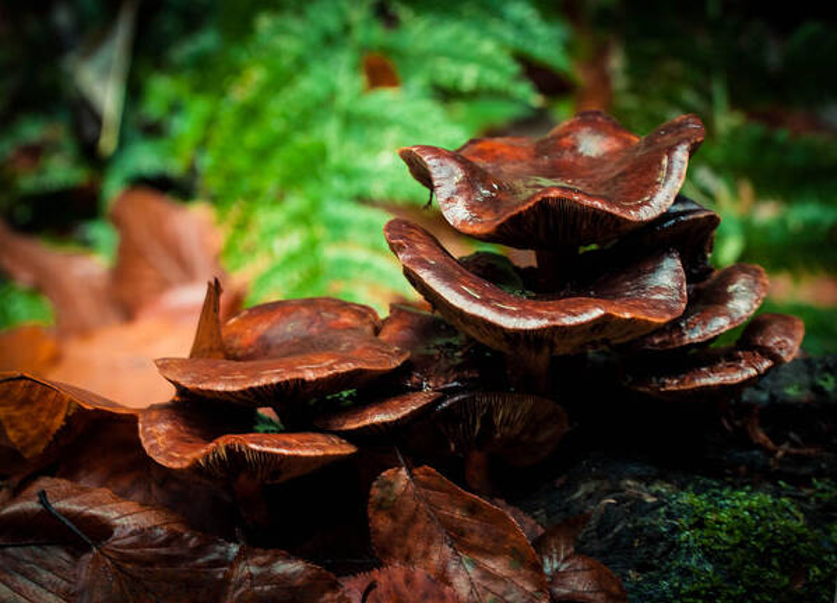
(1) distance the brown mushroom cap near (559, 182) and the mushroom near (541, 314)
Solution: Straight line: 4.7 centimetres.
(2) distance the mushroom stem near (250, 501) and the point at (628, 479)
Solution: Straight line: 9.8 centimetres.
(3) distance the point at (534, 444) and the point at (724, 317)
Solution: Straight line: 5.9 centimetres.
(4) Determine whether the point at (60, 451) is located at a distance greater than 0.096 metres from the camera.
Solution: yes
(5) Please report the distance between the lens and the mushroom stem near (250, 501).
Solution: 20.6 centimetres, roughly.
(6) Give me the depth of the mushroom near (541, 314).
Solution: Approximately 18.1 centimetres.
